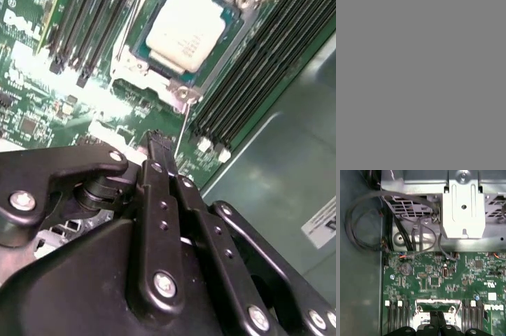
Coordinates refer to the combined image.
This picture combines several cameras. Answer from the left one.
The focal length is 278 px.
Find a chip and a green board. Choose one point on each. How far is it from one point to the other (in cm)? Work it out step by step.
Chip: at (189, 31), depth ≈ 18.4 cm
Green board: at (49, 92), depth ≈ 21.4 cm
Offset in the image plane ≈ 10.7 cm
Depth offset = 21.4 - 18.4 = 3.0 cm
Distance = sqrt(offset in the image plane^2 + depth offset^2) = sqrt(10.7^2 + 3.0^2) = 11.1 cm
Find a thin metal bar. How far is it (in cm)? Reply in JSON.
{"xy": [181, 133], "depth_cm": 22.8}
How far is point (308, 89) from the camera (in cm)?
19.5
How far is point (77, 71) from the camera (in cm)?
19.6
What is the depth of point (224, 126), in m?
0.224
